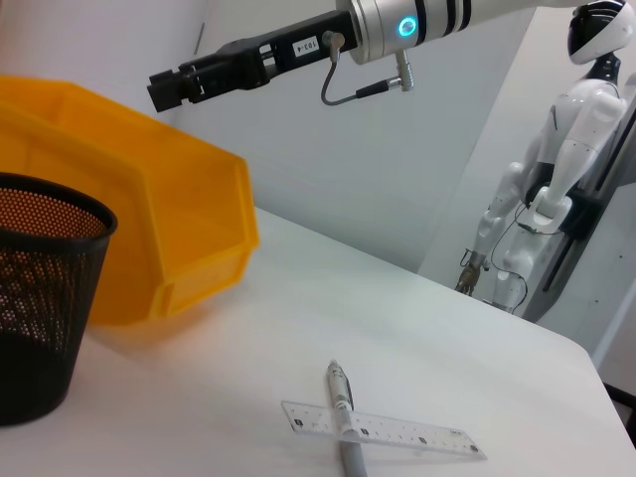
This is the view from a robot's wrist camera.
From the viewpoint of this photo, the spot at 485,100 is 30 inches away.
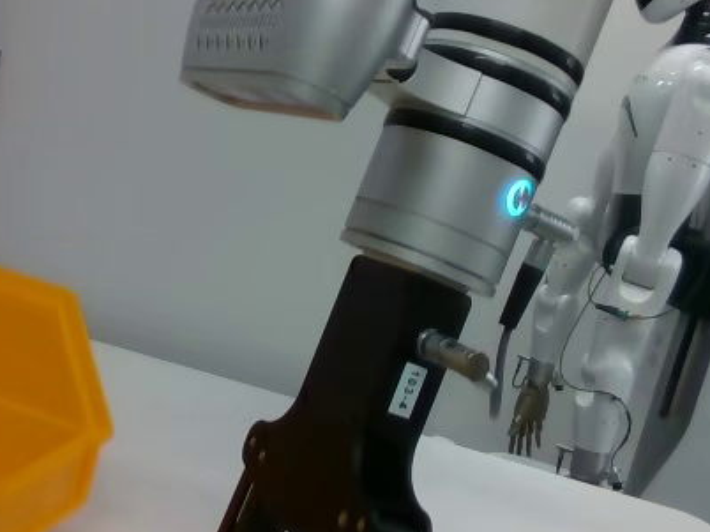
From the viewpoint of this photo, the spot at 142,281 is 34 inches away.
